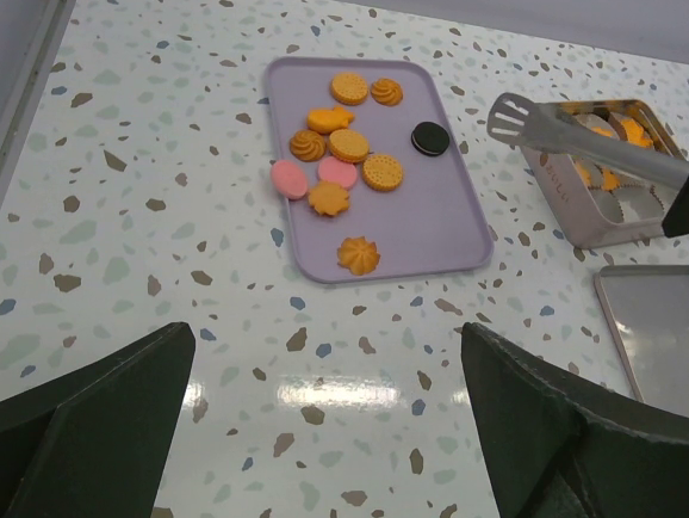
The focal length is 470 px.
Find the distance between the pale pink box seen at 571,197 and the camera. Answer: 21.1 inches.
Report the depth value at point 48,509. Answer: 3.0 inches.
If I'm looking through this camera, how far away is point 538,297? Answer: 19.8 inches.
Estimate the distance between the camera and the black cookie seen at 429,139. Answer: 22.0 inches.
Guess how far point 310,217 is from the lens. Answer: 19.2 inches.
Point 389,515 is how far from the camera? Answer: 14.8 inches.
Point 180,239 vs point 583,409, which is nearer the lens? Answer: Point 583,409.
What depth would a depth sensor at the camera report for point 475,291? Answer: 19.3 inches.
